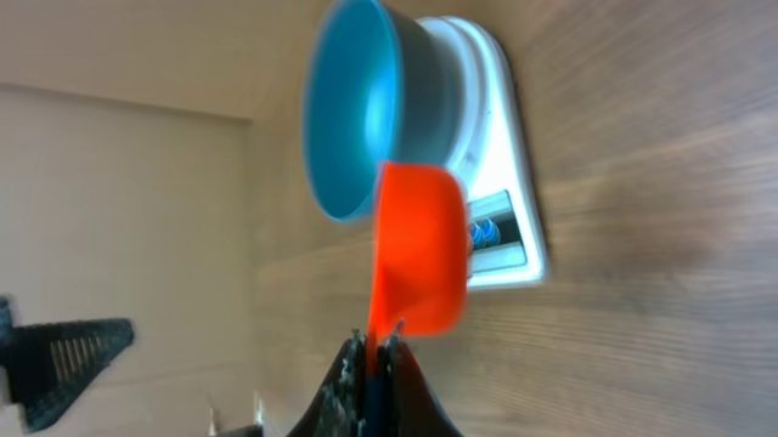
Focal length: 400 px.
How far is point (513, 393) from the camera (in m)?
0.291
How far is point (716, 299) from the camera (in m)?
0.186
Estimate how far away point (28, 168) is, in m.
0.776
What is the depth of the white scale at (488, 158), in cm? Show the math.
Physical size ≈ 5.1 cm
Opposite edges: (448, 156), (523, 143)
Size in pixels = sqrt((523 - 448)^2 + (156 - 143)^2) = 76 px
Distance from the camera = focal length * physical size / size in pixels = 400 * 5.1 / 76 = 26.8 cm
